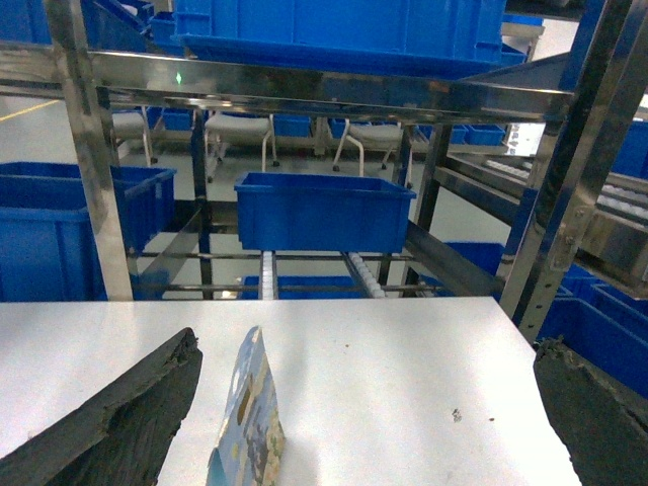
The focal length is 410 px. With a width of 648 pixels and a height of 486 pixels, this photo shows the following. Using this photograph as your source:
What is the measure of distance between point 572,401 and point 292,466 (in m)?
0.37

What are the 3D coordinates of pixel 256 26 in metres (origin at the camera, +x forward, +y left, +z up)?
(0.467, 0.089, 0.261)

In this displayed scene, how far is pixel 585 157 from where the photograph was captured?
1.995 feet

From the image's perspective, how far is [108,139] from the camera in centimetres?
51.3

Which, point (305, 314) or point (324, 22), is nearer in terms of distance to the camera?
point (324, 22)

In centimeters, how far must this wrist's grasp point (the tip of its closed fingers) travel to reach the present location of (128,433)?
5.5

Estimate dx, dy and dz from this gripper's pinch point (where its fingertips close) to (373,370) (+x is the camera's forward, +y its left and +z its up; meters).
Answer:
(0.429, -0.043, -0.133)

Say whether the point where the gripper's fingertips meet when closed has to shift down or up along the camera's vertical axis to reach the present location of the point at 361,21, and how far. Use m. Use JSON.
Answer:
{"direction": "up", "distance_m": 0.297}

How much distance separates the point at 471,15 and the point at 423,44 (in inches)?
2.69

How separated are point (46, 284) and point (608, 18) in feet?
2.94

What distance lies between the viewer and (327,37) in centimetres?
48.0

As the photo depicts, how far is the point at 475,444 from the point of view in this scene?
0.44m

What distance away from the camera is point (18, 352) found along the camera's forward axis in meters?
0.51

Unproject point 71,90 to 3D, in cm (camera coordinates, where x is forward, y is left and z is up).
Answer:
(46.6, 30.5, 18.7)

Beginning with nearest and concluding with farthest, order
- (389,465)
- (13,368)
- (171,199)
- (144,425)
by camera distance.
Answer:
(144,425), (389,465), (13,368), (171,199)

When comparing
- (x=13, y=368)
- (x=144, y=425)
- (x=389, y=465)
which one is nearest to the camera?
(x=144, y=425)

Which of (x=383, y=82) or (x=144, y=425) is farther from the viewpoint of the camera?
(x=383, y=82)

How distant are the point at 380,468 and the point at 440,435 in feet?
0.28

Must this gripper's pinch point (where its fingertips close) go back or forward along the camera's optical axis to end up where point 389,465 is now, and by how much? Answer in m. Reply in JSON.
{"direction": "forward", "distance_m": 0.309}

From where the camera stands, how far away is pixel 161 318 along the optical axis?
1.925 feet

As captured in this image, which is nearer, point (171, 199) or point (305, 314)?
point (305, 314)

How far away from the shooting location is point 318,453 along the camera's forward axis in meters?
0.41

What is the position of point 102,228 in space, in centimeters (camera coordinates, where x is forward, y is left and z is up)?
(55.4, 31.8, 3.2)

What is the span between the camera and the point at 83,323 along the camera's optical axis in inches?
22.21

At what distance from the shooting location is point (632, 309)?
3.903 feet

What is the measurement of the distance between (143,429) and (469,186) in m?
1.08

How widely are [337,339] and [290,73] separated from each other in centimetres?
36.1
